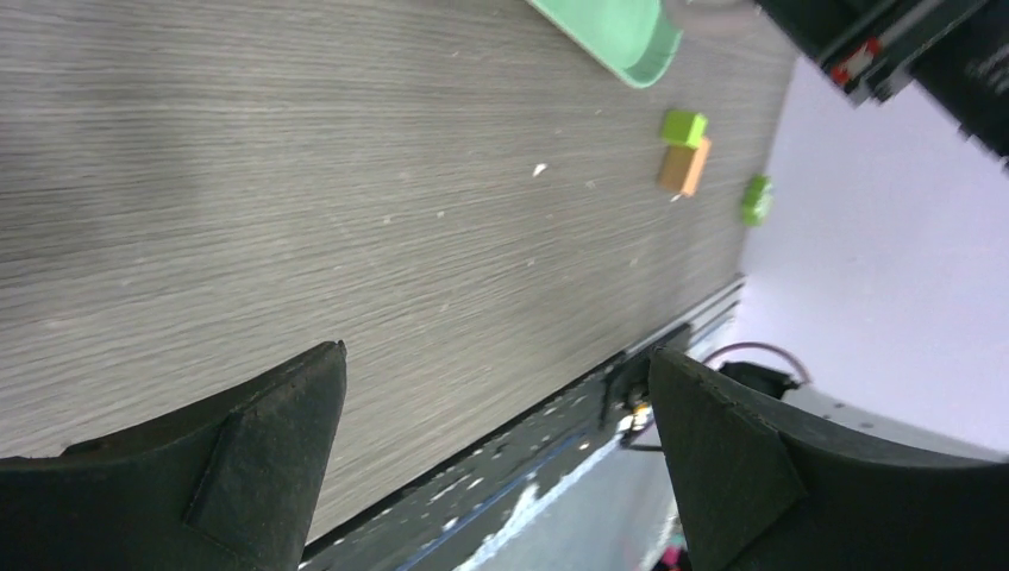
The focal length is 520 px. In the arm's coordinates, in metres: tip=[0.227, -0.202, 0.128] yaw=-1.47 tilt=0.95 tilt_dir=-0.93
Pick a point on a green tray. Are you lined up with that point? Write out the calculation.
Green tray: pixel (625, 32)
Where the gripper would land if lowered vertically: (290, 256)
Gap right in the image ≈ 0.246 m
Gap up in the image ≈ 0.088 m
Image right, in the arm's axes = (cos(yaw), sin(yaw)) = (cos(-1.47), sin(-1.47)) = (0.101, -0.995)
Image up, in the arm's axes = (-sin(yaw), cos(yaw)) = (0.995, 0.101)
Move = gap right · image right + gap up · image up = 0.246 · (0.101, -0.995) + 0.088 · (0.995, 0.101) = (0.112, -0.236) m
Goal = tip + move = (0.227, -0.202) + (0.112, -0.236) = (0.339, -0.438) m
Length of the move = √(0.112² + (-0.236)²) = 0.261 m
Lined up (within 0.02 m)? 0.261 ≥ 0.02, so no
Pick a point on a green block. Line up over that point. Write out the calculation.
Green block: pixel (684, 125)
Where the gripper would land if lowered vertically: (290, 256)
Gap right in the image ≈ 0.334 m
Gap up in the image ≈ 0.022 m
Image right, in the arm's axes = (cos(yaw), sin(yaw)) = (cos(-1.47), sin(-1.47)) = (0.101, -0.995)
Image up, in the arm's axes = (-sin(yaw), cos(yaw)) = (0.995, 0.101)
Move = gap right · image right + gap up · image up = 0.334 · (0.101, -0.995) + 0.022 · (0.995, 0.101) = (0.056, -0.330) m
Goal = tip + move = (0.227, -0.202) + (0.056, -0.330) = (0.283, -0.532) m
Length of the move = √(0.056² + (-0.330)²) = 0.335 m
Lined up before moving (within 0.02 m)? 0.335 ≥ 0.02, so no
